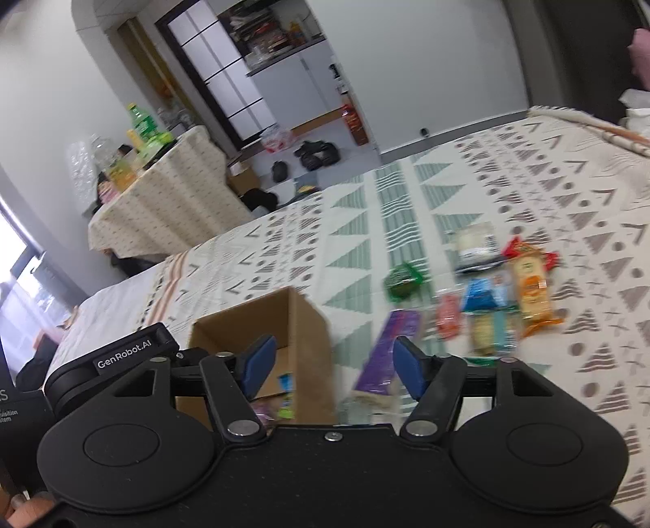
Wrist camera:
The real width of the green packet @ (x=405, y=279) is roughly 0.044 m.
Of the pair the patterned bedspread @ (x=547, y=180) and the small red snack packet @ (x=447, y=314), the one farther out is the patterned bedspread.
